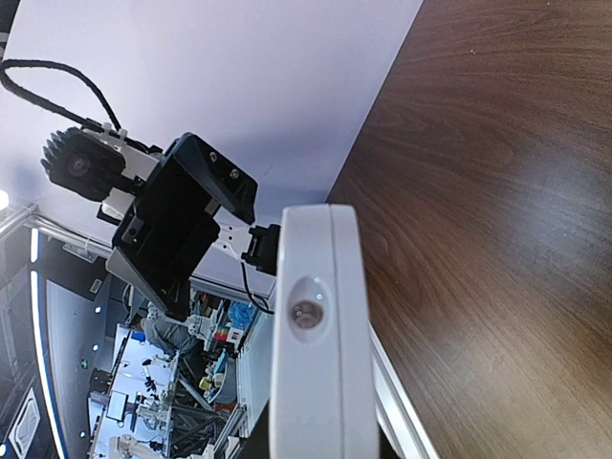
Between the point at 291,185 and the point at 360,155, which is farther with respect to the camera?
the point at 291,185

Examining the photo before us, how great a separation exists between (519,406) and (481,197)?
21.3cm

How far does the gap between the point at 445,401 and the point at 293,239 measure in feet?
0.968

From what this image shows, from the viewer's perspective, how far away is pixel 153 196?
207 mm

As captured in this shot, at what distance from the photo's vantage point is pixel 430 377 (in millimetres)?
294

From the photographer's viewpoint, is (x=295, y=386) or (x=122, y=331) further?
(x=122, y=331)

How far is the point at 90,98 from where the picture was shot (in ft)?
1.946

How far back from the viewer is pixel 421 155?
0.445 meters

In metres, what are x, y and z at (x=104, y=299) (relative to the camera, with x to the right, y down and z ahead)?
(-3.740, 1.309, 4.983)

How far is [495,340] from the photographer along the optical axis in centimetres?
24.1

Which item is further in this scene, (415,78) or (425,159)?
(415,78)

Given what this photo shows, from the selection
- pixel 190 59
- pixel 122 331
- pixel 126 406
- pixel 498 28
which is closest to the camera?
pixel 498 28

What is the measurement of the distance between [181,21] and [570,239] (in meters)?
0.765

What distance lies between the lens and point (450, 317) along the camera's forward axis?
0.301 metres

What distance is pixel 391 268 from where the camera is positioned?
1.405ft

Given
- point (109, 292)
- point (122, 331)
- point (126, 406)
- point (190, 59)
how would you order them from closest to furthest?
1. point (190, 59)
2. point (126, 406)
3. point (122, 331)
4. point (109, 292)

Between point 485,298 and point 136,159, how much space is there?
1.127 ft

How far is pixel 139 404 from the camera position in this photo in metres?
2.681

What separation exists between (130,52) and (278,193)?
0.493 meters

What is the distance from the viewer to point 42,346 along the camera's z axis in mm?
3218

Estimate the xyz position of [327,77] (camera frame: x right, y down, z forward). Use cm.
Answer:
(3.8, -33.8, 68.0)

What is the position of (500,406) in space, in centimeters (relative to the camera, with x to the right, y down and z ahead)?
(15.7, 14.8, 20.8)

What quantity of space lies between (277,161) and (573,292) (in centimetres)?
65.3
